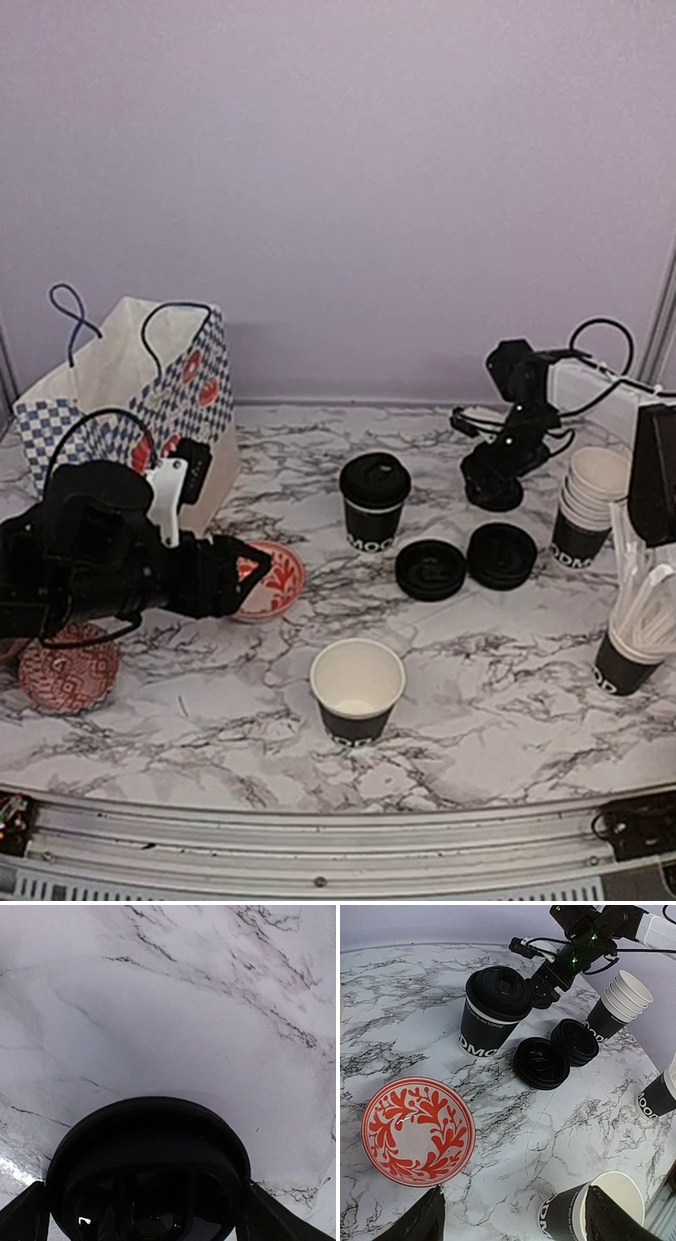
Operator: Tell me if the tool tip is pointed at the single black lid at (147, 1144) with no more than 0.69 inches of miss. Answer yes or no.
Robot: no
Operator: From this vantage point, how far off is the single black lid at (147, 1144), in inches? Digits only.
Robot: 3.2
